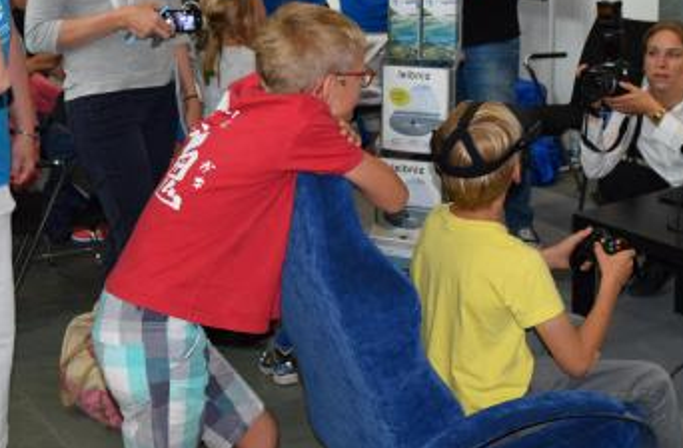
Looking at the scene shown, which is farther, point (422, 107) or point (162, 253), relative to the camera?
point (422, 107)

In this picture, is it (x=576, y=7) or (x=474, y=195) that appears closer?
(x=474, y=195)

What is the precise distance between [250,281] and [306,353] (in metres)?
0.15

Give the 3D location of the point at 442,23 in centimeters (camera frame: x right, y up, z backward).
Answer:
(37, 73, -438)

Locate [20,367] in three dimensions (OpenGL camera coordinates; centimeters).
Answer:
(-100, -45, -378)

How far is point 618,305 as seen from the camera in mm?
4082

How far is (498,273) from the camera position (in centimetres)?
211

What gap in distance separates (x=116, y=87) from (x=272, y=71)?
1.18 metres

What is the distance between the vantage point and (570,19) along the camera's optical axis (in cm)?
631

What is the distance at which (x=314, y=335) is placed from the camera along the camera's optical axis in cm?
188

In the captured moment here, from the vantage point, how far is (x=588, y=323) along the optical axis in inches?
89.2

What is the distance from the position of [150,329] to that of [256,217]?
27cm

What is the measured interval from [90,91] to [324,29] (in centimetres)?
124

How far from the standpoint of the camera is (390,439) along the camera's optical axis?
1840 millimetres

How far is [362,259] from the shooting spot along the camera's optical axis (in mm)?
1821

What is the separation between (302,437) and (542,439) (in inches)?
51.0

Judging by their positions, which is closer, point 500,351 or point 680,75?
point 500,351

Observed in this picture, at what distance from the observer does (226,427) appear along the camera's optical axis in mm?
2224

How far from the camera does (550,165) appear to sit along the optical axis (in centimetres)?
569

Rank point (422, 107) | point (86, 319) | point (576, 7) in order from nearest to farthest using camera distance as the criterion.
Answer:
point (86, 319)
point (422, 107)
point (576, 7)

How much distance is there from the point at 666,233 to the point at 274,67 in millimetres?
1663

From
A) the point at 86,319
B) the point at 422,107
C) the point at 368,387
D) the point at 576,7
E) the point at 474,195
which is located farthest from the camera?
the point at 576,7

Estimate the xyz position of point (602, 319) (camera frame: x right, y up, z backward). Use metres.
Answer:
(0.48, -0.17, -2.24)
